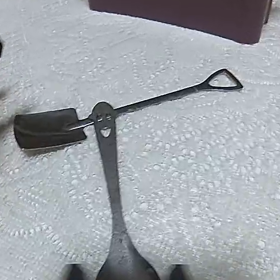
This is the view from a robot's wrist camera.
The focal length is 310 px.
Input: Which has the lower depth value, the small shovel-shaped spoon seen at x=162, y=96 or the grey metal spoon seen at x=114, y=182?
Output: grey metal spoon
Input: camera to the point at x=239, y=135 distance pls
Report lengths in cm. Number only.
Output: 18.0
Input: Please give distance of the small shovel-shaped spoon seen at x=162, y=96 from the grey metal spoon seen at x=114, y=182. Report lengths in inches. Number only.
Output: 2.9
